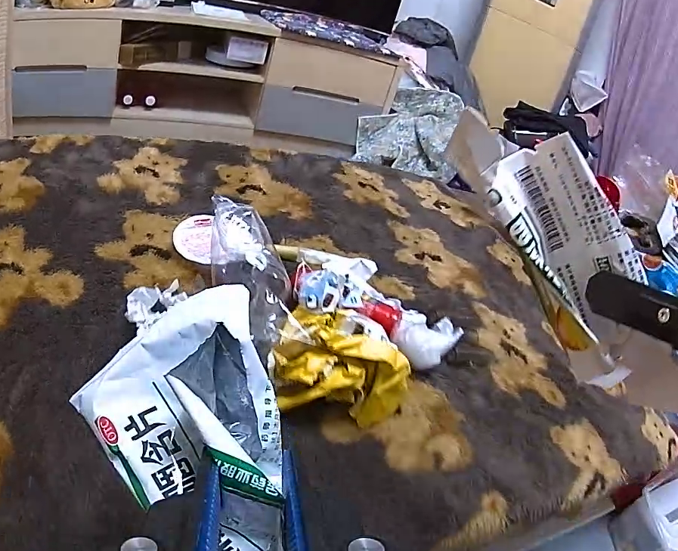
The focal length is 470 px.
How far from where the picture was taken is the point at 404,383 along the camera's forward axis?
30.9 centimetres

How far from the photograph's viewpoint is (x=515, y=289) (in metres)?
0.547

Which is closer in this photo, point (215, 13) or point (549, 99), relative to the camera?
point (215, 13)

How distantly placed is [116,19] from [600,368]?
1567mm

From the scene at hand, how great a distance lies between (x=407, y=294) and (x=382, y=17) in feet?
5.928

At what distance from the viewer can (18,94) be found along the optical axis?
120.8cm

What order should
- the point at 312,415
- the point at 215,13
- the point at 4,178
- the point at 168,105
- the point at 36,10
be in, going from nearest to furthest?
the point at 312,415 → the point at 4,178 → the point at 36,10 → the point at 215,13 → the point at 168,105

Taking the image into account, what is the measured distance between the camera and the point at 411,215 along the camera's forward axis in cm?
60.8

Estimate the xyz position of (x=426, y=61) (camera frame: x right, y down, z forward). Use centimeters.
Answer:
(40.4, -92.1, 184.2)

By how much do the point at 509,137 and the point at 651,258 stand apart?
1.309 meters

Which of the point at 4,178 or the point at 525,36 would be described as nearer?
the point at 4,178

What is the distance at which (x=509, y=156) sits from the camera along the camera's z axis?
182mm

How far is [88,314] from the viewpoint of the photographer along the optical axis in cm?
30.2

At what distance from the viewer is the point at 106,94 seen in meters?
1.351

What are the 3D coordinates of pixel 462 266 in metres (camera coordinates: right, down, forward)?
(0.146, -0.013, 0.540)

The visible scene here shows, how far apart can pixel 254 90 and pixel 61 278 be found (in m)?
1.435

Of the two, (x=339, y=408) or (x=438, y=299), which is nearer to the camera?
(x=339, y=408)

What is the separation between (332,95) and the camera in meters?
1.629

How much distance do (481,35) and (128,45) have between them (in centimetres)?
144.9

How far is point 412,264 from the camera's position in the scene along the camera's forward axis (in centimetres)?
50.3

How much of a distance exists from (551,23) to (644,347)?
81.28 inches

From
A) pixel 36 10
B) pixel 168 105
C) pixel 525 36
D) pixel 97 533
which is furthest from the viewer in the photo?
pixel 525 36

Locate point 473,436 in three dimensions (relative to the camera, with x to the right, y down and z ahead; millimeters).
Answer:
(107, 118, 333)
